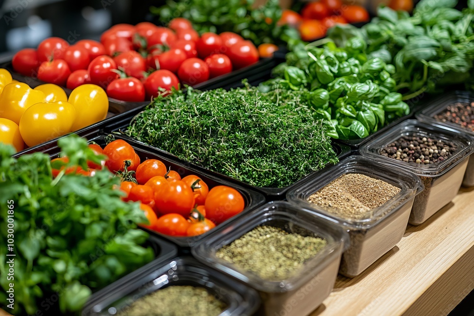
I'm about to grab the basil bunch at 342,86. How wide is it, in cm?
12.7cm.
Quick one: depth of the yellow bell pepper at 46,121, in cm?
62.5cm.
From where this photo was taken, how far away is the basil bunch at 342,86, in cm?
69.5cm.
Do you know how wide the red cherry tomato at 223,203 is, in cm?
2.9cm.
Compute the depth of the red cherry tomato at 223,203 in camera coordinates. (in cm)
55.7cm.
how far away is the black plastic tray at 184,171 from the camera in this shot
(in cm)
61.4cm.
